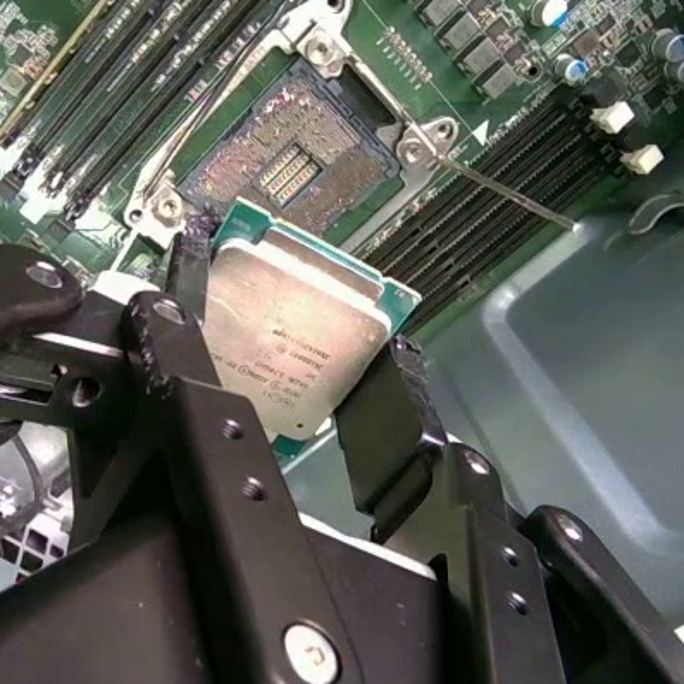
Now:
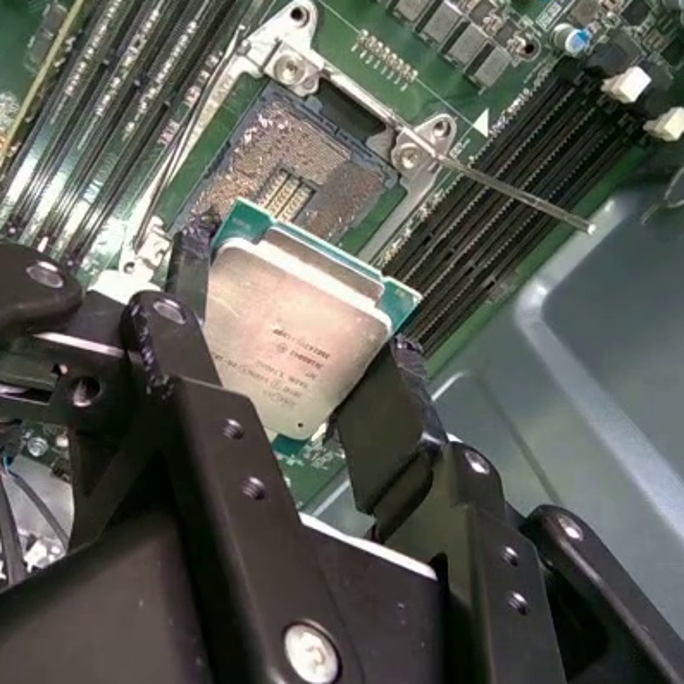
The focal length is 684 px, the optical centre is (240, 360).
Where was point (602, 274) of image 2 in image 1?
[565, 287]
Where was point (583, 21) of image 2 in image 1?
[582, 54]
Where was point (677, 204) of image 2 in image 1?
[640, 231]
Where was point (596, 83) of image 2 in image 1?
[587, 111]
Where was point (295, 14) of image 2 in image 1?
[332, 0]
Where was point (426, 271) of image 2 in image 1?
[409, 262]
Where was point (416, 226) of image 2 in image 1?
[406, 218]
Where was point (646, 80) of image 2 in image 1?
[630, 115]
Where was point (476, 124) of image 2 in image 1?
[475, 132]
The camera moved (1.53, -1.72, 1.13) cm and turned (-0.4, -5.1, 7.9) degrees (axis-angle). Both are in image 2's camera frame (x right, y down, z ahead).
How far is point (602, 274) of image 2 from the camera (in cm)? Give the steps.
Same point in image 1: (565, 287)
Lens distortion: small
With the camera's turn undone = (565, 287) rotated by (0.4, 5.1, -7.9) degrees = (629, 228)
Disparity in y = 228 - 274 = -46 px
Pixels from centre = 228 - 360 = -132 px
Depth = (focal length * move down - pixels from centre * move ahead) / disparity = (684 * (-1.72) - (-132) * 1.13) / (-46) = (-1176.48 - (-149.16)) / (-46) = -1027.32 / (-46) = 22.3 cm
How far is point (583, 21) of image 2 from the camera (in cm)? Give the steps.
Same point in image 1: (582, 54)
Lens distortion: small
With the camera's turn undone = (582, 54) rotated by (0.4, 5.1, -7.9) degrees = (614, -17)
Disparity in y = -17 - 21 = -38 px
Pixels from centre = -17 - 360 = -377 px
Depth = (focal length * move down - pixels from centre * move ahead) / disparity = (684 * (-1.72) - (-377) * 1.13) / (-38) = (-1176.48 - (-426.01)) / (-38) = -750.47 / (-38) = 19.7 cm
